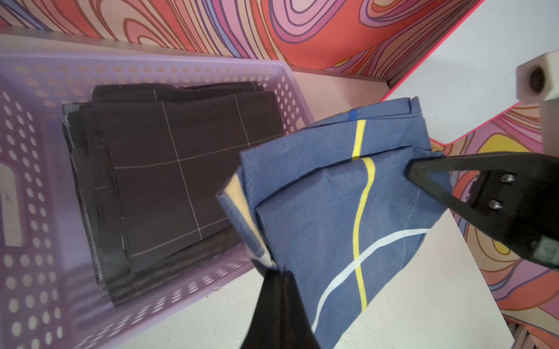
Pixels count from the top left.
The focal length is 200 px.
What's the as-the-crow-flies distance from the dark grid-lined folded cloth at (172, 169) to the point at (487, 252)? Estimated: 77.2 cm.
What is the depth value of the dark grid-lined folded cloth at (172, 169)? Looks like 23.4 cm.
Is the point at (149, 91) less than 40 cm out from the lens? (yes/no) yes
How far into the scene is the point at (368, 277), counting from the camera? About 18.5 cm from the camera.
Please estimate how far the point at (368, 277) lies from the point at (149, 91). 31.7 cm
